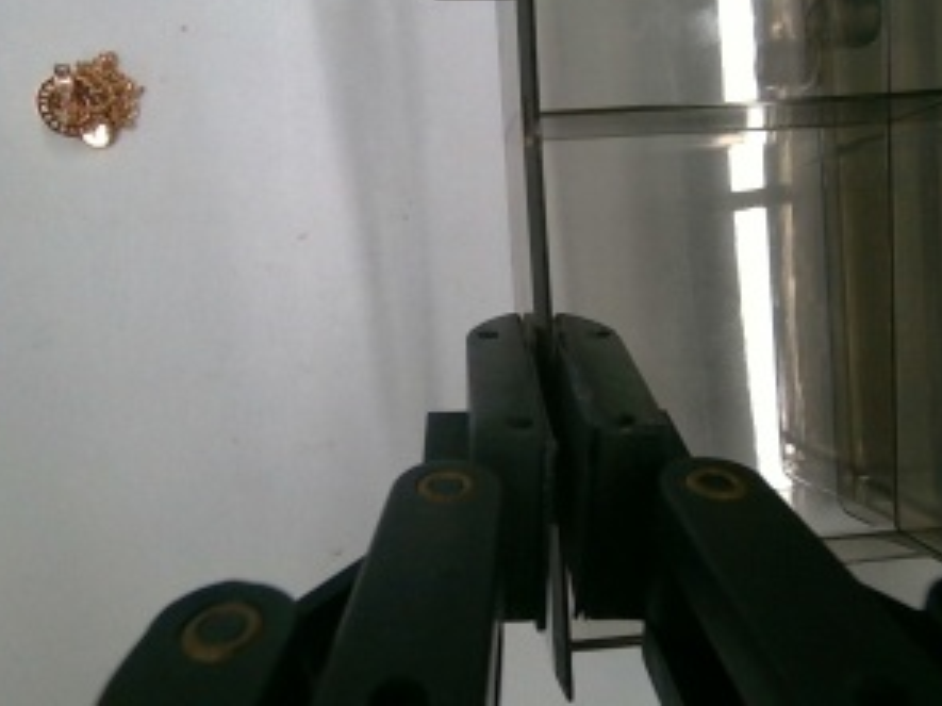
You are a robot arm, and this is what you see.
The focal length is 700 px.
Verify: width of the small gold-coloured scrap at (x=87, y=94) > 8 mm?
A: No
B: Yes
B

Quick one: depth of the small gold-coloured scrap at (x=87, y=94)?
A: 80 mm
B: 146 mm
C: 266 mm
B

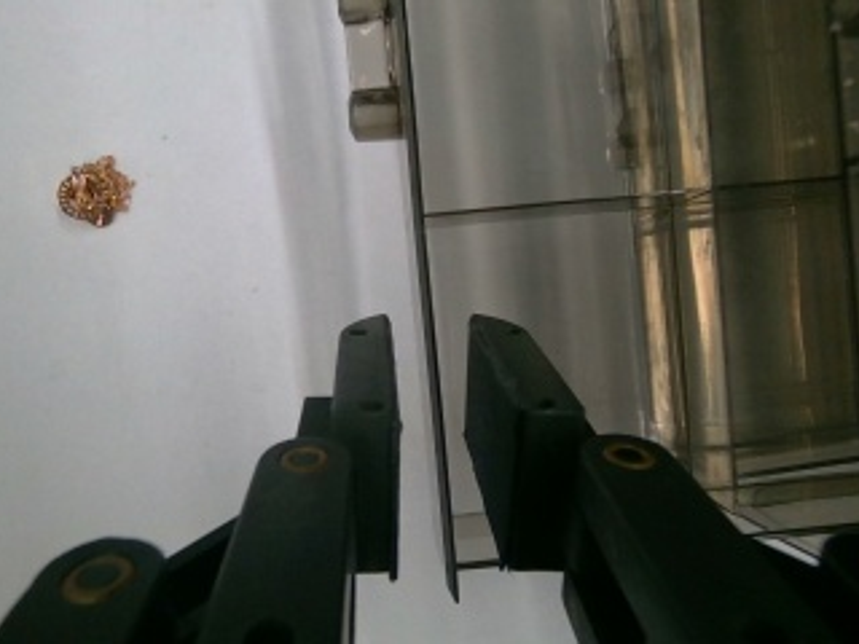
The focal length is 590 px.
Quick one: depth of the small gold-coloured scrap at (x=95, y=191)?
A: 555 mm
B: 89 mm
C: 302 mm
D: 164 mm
D

